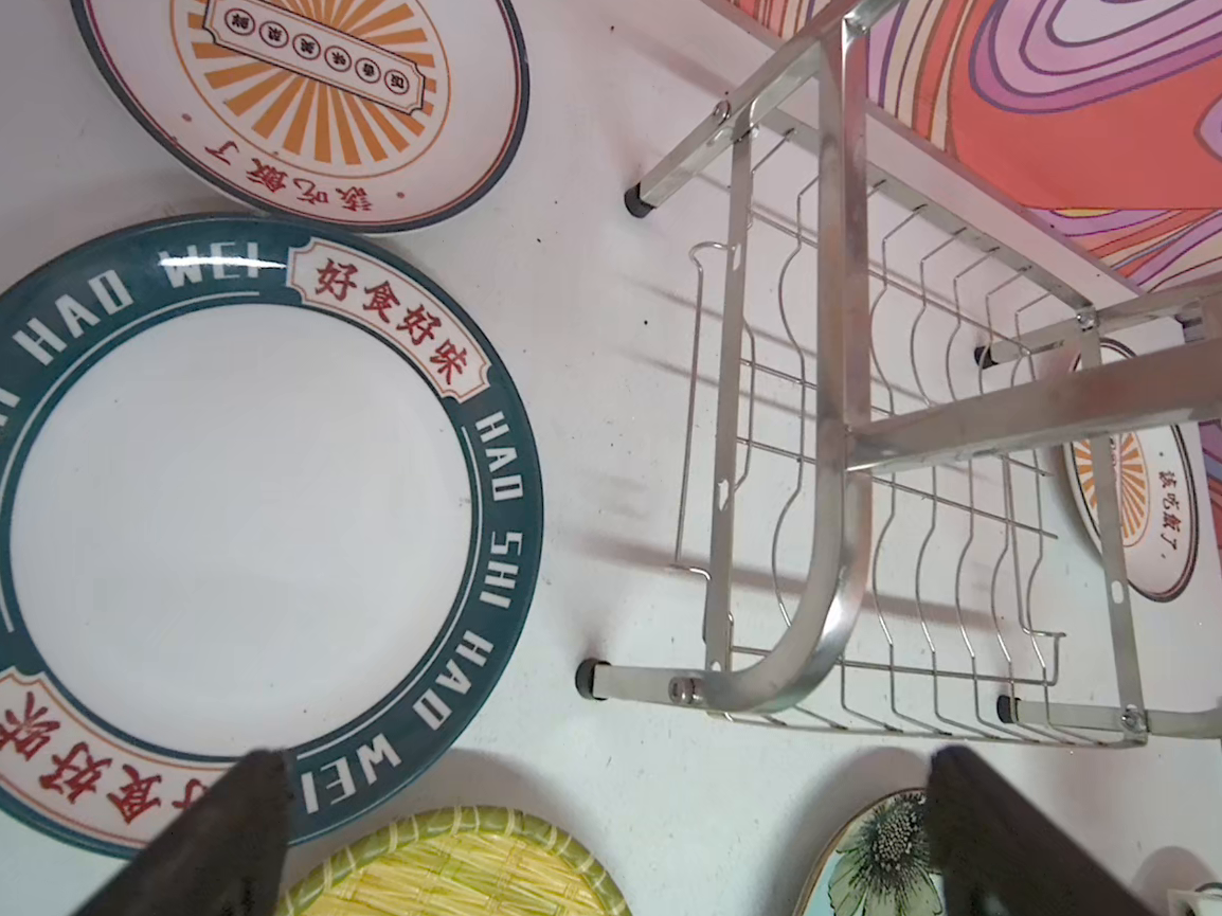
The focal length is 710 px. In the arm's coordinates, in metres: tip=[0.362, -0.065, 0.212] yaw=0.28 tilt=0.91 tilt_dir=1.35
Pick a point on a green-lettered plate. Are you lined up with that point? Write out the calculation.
Green-lettered plate: pixel (233, 524)
Spot straight below the gripper: (311, 694)
Gap right in the image ≈ -0.031 m
Gap up in the image ≈ 0.054 m
Image right, in the arm's axes = (cos(yaw), sin(yaw)) = (cos(0.28), sin(0.28)) = (0.961, 0.276)
Image up, in the arm's axes = (-sin(yaw), cos(yaw)) = (-0.276, 0.961)
Move = gap right × image right + gap up × image up = -0.031 × (0.961, 0.276) + 0.054 × (-0.276, 0.961) = (-0.045, 0.043) m
Goal = tip + move = (0.362, -0.065) + (-0.045, 0.043) = (0.317, -0.022) m
Length of the move = √((-0.045)² + 0.043²) = 0.062 m
Lined up (within 0.02 m)? 0.062 ≥ 0.02, so no
